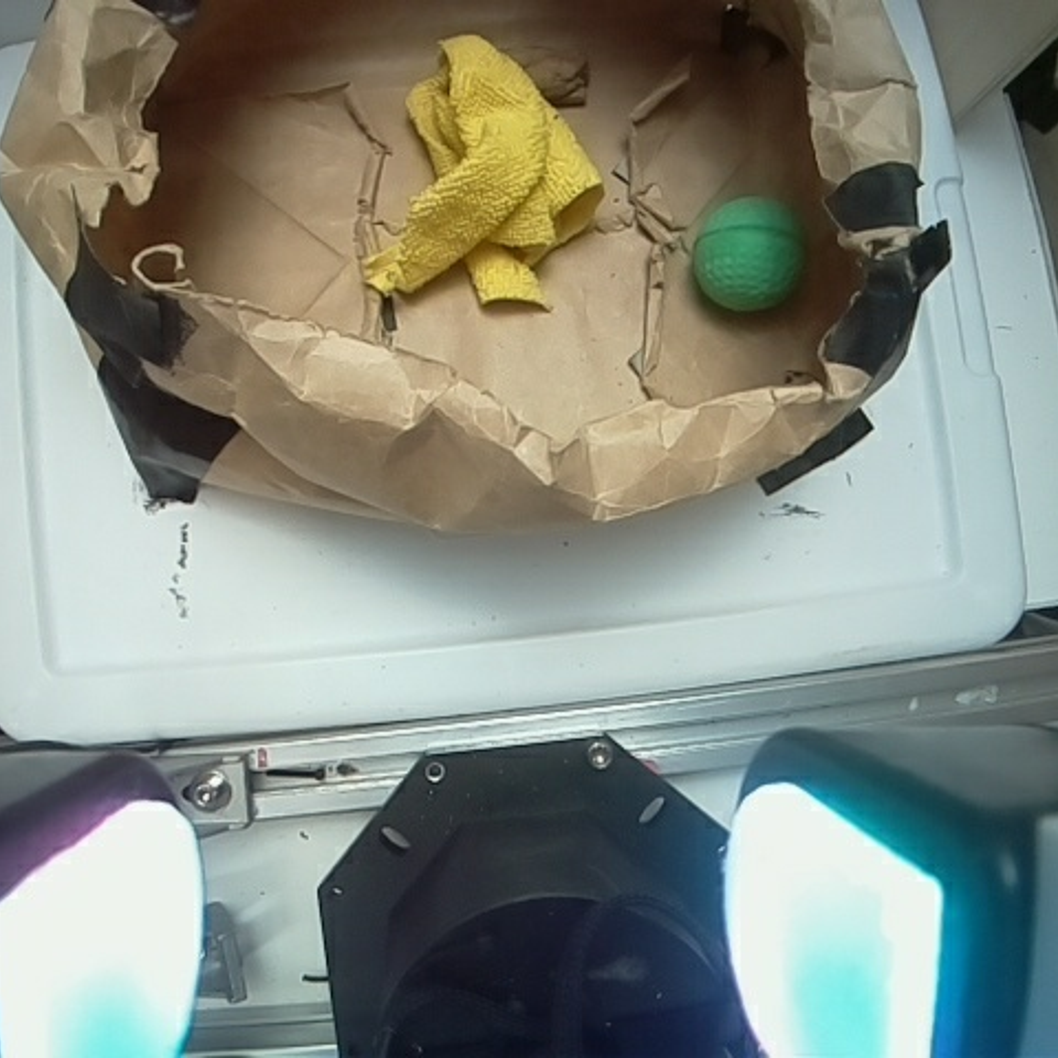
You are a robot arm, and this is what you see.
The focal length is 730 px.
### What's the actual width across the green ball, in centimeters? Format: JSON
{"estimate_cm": 3.9}

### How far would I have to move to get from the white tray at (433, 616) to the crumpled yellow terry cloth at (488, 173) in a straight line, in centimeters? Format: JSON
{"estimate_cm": 15.6}

